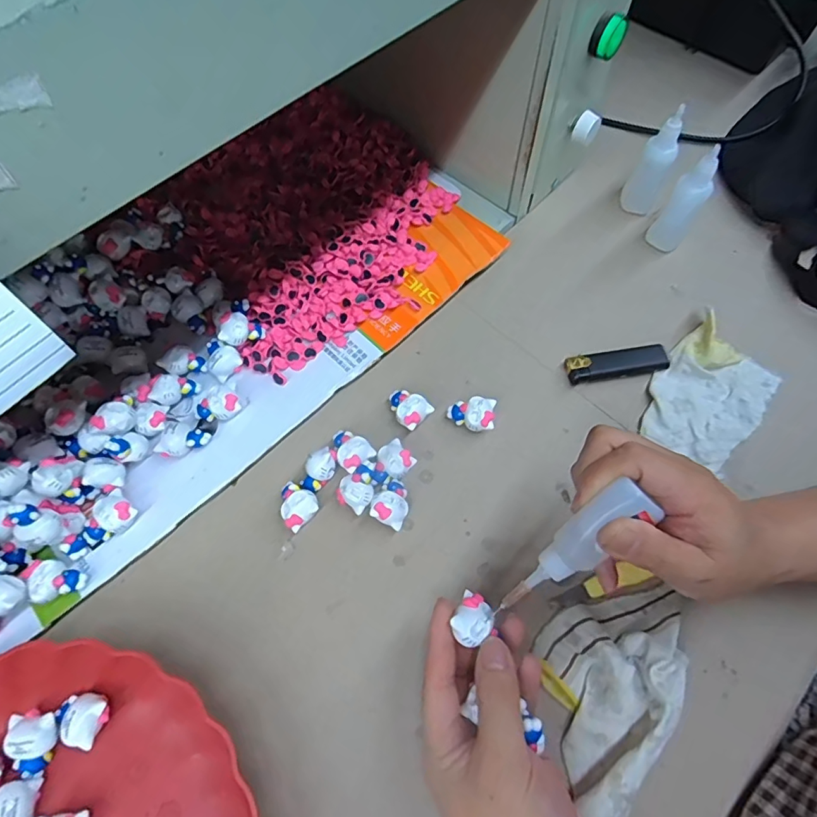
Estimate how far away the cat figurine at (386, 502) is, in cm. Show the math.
Endpoints: (402, 482), (379, 522)
True span ≈ 3.2 cm
Span in pixels = √((402 - 379)² + (522 - 482)²) = 46 px
Focal length ≈ 500 px
Distance from the camera = focal length × true span / span in pixels = 500 × 3.2 / 46 = 34.8 cm
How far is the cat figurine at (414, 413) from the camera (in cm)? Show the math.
Endpoints: (394, 391), (422, 422)
True span ≈ 3.2 cm
Span in pixels = √((422 - 394)² + (422 - 391)²) = 42 px
Distance from the camera = focal length × true span / span in pixels = 500 × 3.2 / 42 = 38.1 cm
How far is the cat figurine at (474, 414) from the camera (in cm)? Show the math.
Endpoints: (445, 414), (495, 414)
True span ≈ 3.8 cm
Span in pixels = 495 - 445 = 50 px
Distance from the camera = focal length × true span / span in pixels = 500 × 3.8 / 50 = 38.0 cm
